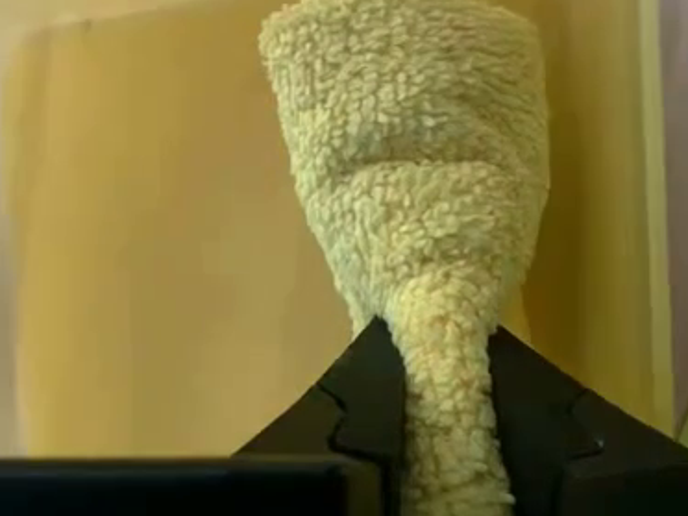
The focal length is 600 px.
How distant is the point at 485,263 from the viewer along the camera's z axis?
0.307 feet

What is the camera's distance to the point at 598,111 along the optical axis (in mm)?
116

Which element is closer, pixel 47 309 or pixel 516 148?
pixel 516 148

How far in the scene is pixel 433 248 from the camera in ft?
0.31

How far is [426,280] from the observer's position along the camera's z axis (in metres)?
0.09

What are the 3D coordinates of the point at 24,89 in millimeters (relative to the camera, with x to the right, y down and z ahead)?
(-88, -47, 170)

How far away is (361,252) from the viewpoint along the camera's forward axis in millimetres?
99

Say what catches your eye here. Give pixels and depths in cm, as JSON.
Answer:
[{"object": "rolled yellow towel", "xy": [411, 178], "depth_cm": 10.0}, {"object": "translucent basket", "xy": [152, 217], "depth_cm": 15.8}]

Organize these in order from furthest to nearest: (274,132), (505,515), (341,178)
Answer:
(274,132) > (341,178) > (505,515)

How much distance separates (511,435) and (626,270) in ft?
0.20

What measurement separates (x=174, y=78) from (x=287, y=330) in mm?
69

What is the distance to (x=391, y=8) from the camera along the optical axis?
0.11 m

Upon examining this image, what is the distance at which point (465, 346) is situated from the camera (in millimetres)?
82

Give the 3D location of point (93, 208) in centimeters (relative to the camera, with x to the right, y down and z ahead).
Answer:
(-6.7, -1.4, 16.5)

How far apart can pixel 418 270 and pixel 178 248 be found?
8.3 centimetres

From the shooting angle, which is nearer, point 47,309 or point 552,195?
point 552,195

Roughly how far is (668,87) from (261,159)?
90 mm

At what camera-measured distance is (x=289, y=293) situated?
146 mm
